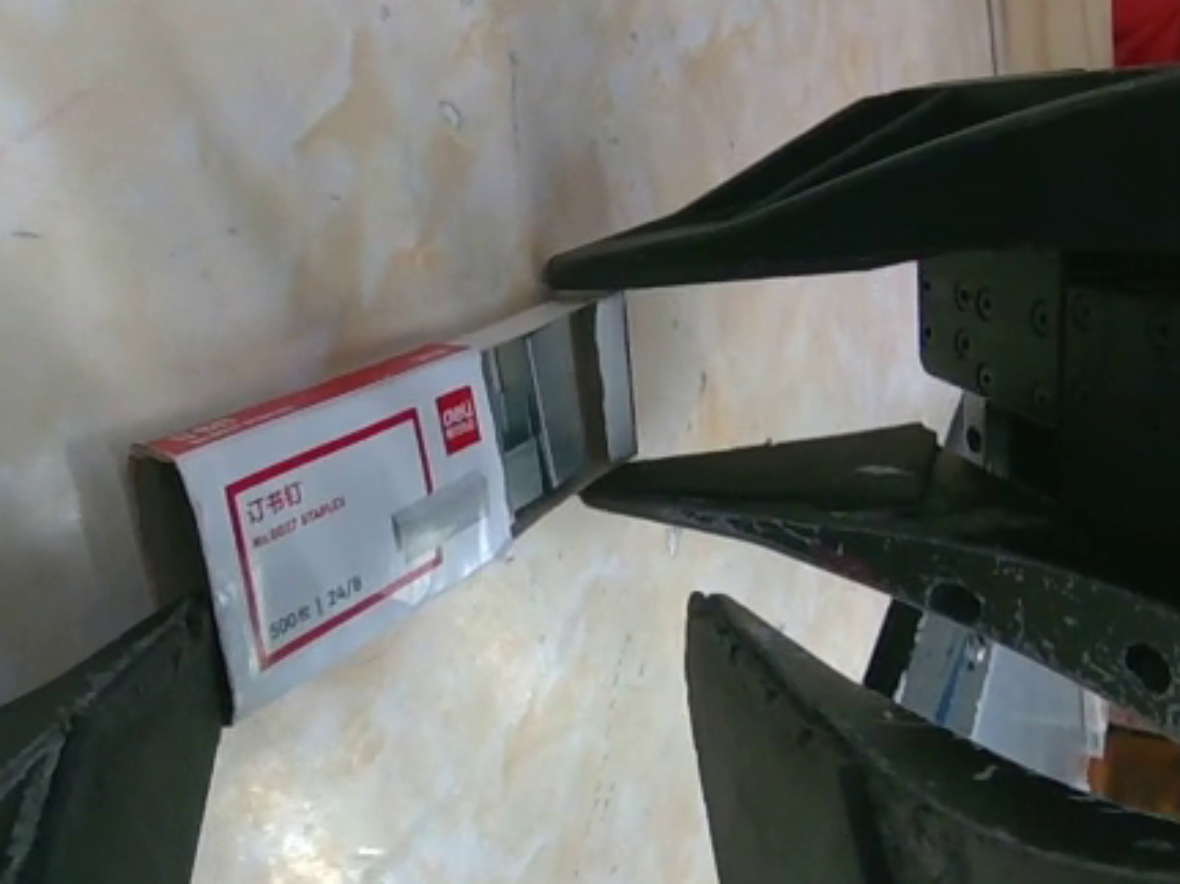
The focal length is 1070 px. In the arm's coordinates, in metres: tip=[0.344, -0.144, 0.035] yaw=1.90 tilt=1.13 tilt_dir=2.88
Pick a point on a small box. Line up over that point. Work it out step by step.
Small box: at (332, 504)
Spot straight below the gripper: (362, 612)
Error right in the picture: about -0.006 m
Error up in the picture: about 0.017 m
Picture right, in the arm's axes = (cos(yaw), sin(yaw)) = (cos(1.90), sin(1.90)) = (-0.323, 0.946)
Picture up, in the arm's axes = (-sin(yaw), cos(yaw)) = (-0.946, -0.323)
Move = error right * picture right + error up * picture up = -0.006 * (-0.323, 0.946) + 0.017 * (-0.946, -0.323) = (-0.014, -0.011) m
Goal = tip + move = (0.344, -0.144) + (-0.014, -0.011) = (0.330, -0.155) m
Distance to move = sqrt((-0.014)^2 + (-0.011)^2) = 0.018 m
Lined up before moving (within 0.02 m)? 0.018 < 0.02, so yes
